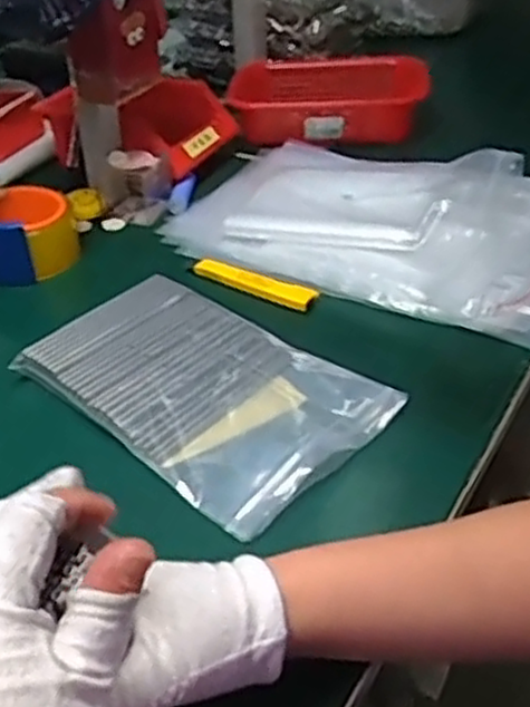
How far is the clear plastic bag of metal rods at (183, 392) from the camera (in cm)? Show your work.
Edge pixels: (9, 365), (406, 400)
Actual span ≈ 27.9 cm
Span in pixels = sqrt((406 - 9)^2 + (400 - 365)^2) = 399 px
Focal length ≈ 840 px
Distance = focal length * actual span / span in pixels = 840 * 27.9 / 399 = 58.7 cm
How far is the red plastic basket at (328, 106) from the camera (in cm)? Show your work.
Edge pixels: (225, 100), (428, 96)
Actual span ≈ 23.3 cm
Span in pixels = sqrt((428 - 225)^2 + (100 - 96)^2) = 203 px
Distance = focal length * actual span / span in pixels = 840 * 23.3 / 203 = 96.4 cm
